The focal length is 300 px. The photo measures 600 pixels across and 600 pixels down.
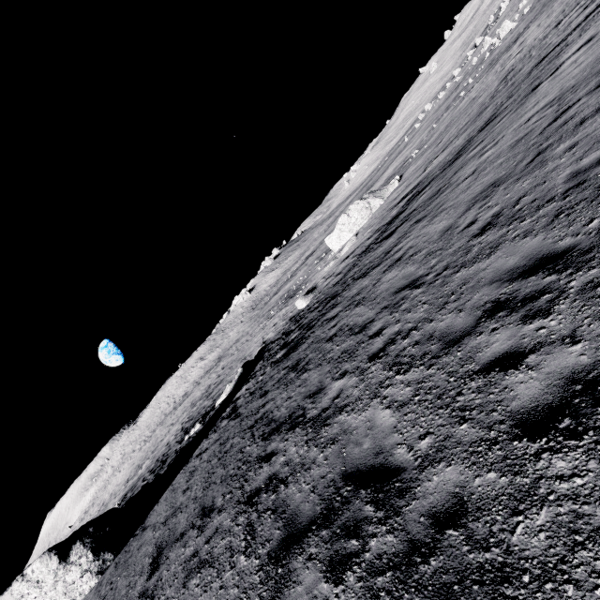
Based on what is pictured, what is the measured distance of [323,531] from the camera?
420 centimetres

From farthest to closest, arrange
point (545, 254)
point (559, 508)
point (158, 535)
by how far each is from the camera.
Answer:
point (158, 535), point (545, 254), point (559, 508)

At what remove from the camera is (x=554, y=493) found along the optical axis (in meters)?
2.49

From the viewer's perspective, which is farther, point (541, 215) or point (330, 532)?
point (541, 215)

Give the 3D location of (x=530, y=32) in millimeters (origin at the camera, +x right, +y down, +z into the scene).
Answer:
(18856, -21928, 24578)

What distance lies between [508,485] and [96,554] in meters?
14.8

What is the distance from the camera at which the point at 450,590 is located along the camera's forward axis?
256 cm

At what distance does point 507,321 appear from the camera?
4.44 meters

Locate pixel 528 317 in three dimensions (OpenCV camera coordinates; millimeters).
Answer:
(3172, 241, 4168)

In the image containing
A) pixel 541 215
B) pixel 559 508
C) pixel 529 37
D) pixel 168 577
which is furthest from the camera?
pixel 529 37

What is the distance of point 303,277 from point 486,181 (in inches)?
1240

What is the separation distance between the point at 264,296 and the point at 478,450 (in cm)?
7467

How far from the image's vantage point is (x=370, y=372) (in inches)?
261

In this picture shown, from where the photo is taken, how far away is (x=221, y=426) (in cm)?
1473

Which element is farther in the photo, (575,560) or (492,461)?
(492,461)

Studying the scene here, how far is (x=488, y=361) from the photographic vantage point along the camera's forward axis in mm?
4148

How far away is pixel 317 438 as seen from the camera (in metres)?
6.32

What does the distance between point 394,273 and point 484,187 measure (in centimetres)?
384

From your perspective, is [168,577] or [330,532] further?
[168,577]

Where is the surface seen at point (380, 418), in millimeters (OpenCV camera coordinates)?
(1377, 2037, 5152)

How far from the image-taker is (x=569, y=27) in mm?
15141

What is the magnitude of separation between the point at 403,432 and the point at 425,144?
3807cm

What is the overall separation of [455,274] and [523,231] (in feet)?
4.94
